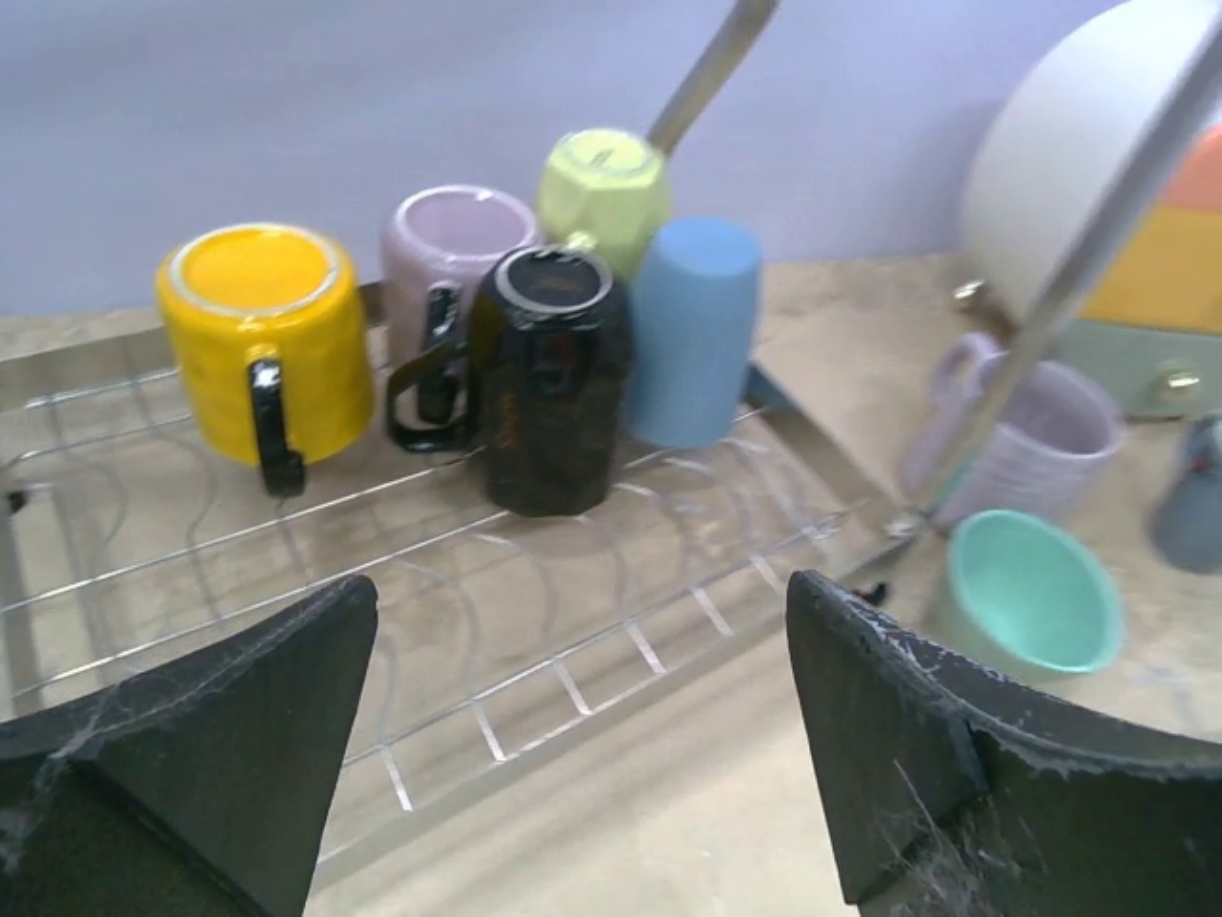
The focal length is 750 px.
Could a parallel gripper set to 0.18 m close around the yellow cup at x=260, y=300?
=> yes
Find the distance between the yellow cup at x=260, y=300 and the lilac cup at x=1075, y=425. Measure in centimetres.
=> 46 cm
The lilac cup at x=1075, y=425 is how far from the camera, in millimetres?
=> Roughly 453 mm.
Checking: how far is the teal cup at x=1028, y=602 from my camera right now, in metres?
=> 0.41 m, roughly.
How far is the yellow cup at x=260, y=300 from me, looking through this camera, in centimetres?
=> It's roughly 31 cm from the lens.
